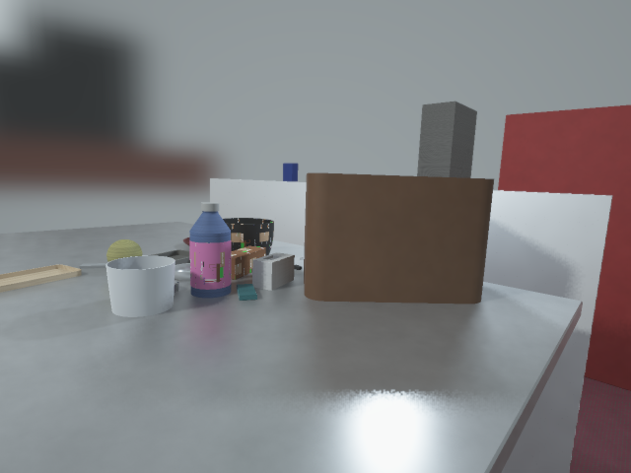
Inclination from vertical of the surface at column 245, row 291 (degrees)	88
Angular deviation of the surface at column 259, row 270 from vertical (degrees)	0
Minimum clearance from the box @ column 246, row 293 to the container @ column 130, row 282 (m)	0.102
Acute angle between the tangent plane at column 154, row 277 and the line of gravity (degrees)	3
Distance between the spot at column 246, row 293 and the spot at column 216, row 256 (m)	0.079
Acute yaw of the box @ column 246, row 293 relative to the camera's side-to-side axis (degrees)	74
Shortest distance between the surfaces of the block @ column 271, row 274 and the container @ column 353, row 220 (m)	0.020
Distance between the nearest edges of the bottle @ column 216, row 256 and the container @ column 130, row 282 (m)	0.035
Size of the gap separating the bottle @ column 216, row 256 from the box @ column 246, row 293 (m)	0.010
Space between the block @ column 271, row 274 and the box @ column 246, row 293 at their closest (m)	0.009
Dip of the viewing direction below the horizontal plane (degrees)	9
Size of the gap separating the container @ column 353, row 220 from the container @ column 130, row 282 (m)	0.211
